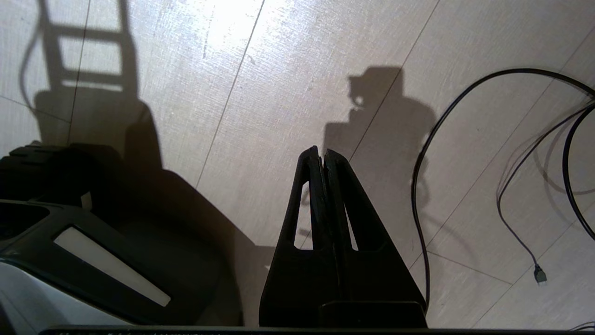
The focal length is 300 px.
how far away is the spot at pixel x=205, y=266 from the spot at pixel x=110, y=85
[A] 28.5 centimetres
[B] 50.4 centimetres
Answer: A
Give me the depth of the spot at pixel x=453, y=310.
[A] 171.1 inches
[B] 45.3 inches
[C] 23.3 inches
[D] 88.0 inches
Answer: C
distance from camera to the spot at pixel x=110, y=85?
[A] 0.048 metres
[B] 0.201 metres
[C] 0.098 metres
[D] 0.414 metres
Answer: D
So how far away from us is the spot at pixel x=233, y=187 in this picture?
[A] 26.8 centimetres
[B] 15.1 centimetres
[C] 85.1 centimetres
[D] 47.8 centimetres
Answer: D
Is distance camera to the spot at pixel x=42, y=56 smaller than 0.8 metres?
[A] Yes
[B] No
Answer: A
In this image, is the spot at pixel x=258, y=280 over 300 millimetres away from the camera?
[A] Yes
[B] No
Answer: A
